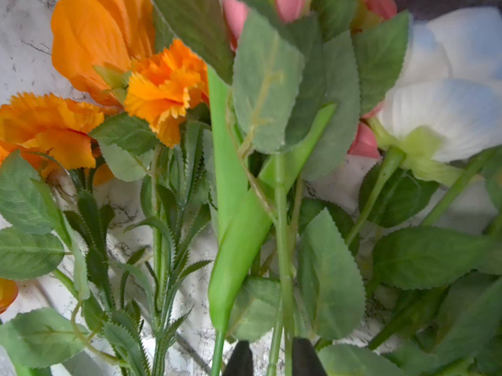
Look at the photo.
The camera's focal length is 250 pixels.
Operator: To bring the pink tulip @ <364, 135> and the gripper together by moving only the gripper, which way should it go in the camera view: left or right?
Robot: right
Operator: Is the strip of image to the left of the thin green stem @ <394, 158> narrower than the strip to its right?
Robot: no
